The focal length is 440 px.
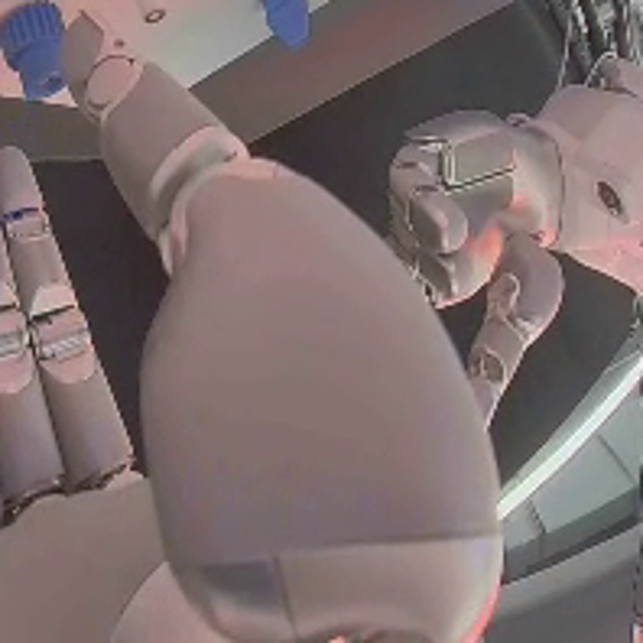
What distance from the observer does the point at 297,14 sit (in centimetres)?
18.9

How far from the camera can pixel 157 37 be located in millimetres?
175

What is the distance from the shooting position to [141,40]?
0.550 feet

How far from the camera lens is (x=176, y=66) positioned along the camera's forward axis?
8.73 inches

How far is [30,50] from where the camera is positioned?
0.100m
